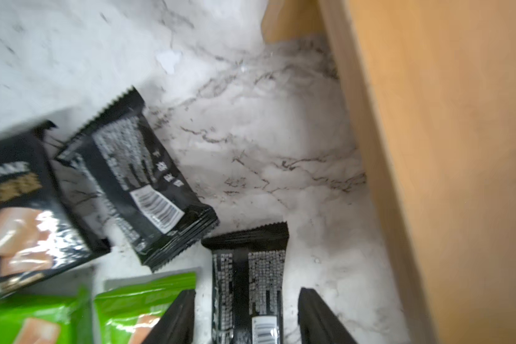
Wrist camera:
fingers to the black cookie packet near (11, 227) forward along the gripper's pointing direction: 0.016 meters
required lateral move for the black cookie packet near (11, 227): left
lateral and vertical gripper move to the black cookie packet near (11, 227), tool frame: 0.110 meters left; 0.027 meters up
